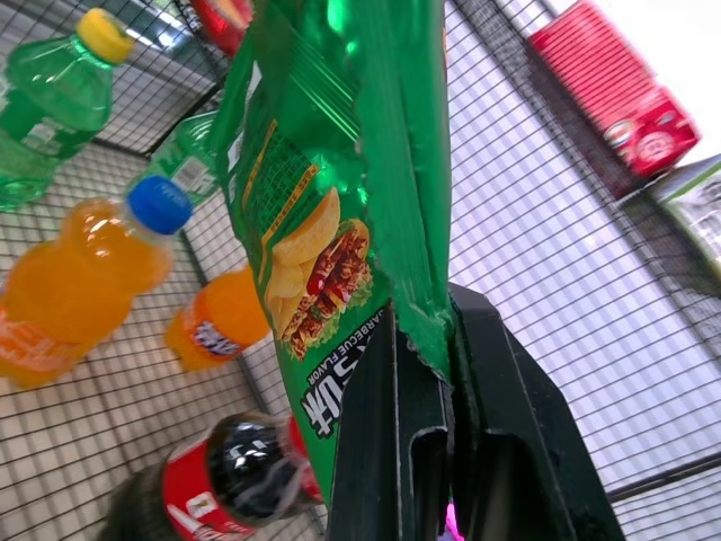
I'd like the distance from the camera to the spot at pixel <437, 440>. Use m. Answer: 0.061 m
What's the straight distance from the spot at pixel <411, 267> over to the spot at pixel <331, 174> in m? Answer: 0.056 m
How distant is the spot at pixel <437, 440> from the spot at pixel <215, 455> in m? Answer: 0.204 m
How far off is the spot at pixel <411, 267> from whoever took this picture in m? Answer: 0.066 m
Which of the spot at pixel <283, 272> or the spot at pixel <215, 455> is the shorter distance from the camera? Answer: the spot at pixel <283, 272>
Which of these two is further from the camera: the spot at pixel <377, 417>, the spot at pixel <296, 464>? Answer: the spot at pixel <296, 464>
